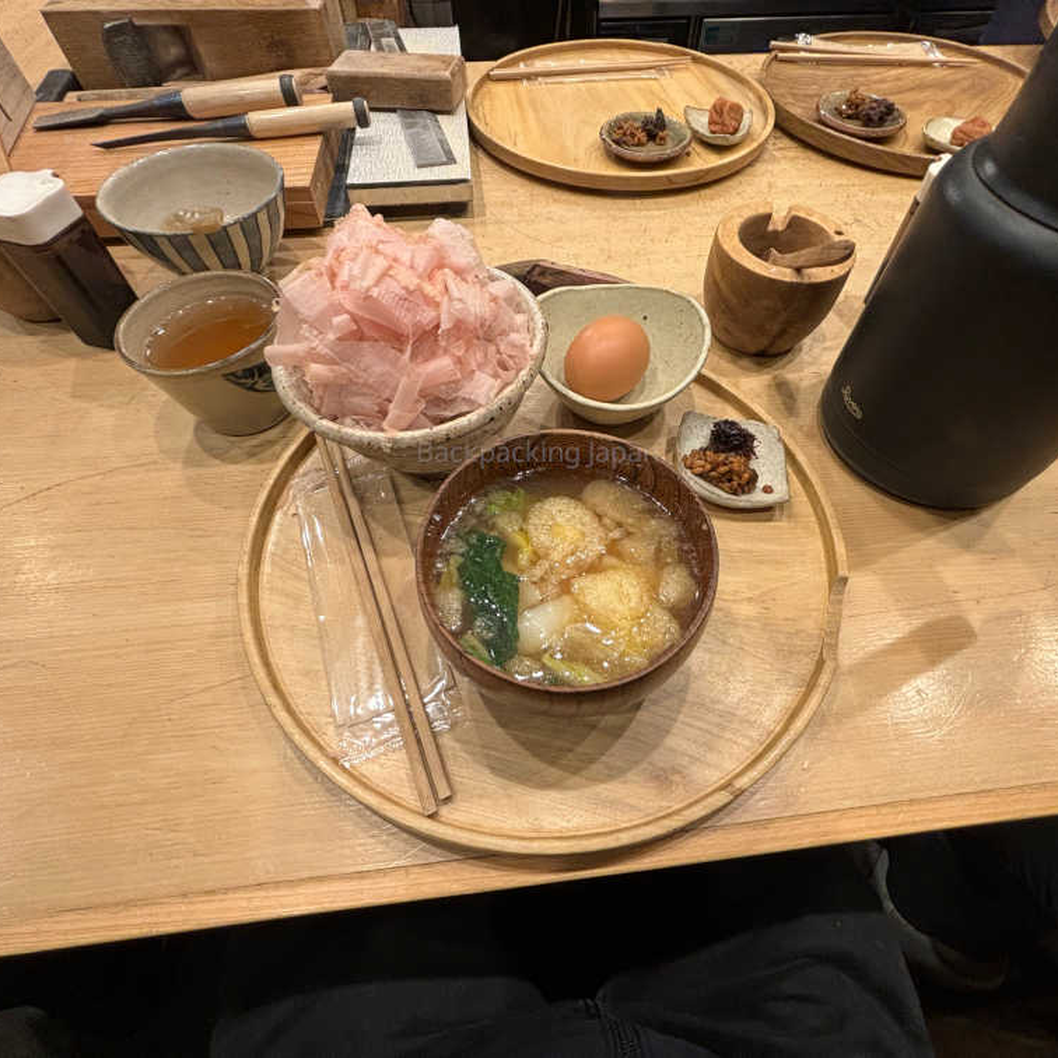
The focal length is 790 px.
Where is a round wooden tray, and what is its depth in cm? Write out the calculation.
Position in the image: (608, 750)
Edge pixels: (269, 704), (833, 650)
Size in pixels = sqrt((833 - 269)^2 + (704 - 650)^2) = 567 px
Physical size ≈ 26.7 cm
Distance from the camera = focal length * physical size / size in pixels = 790 * 26.7 / 567 = 37.2 cm
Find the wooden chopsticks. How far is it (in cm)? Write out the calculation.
Position in the image: (386, 636)
Edge pixels: (325, 437), (437, 810)
Size in pixels = sqrt((437 - 325)^2 + (810 - 437)^2) = 389 px
Physical size ≈ 18.9 cm
Distance from the camera = focal length * physical size / size in pixels = 790 * 18.9 / 389 = 38.4 cm
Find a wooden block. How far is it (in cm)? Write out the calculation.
Position in the image: (98, 163)
Edge pixels: (14, 149), (333, 174)
Size in pixels = sqrt((333 - 14)^2 + (174 - 149)^2) = 320 px
Physical size ≈ 23.4 cm
Distance from the camera = focal length * physical size / size in pixels = 790 * 23.4 / 320 = 57.8 cm
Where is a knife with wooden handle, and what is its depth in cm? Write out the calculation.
Position in the image: (193, 102)
Edge pixels: (32, 125), (312, 79)
Size in pixels = sqrt((312 - 32)^2 + (125 - 79)^2) = 284 px
Physical size ≈ 21.5 cm
Distance from the camera = focal length * physical size / size in pixels = 790 * 21.5 / 284 = 59.8 cm
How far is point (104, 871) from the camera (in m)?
0.336
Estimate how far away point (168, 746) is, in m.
0.366
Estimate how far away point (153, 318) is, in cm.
44.8
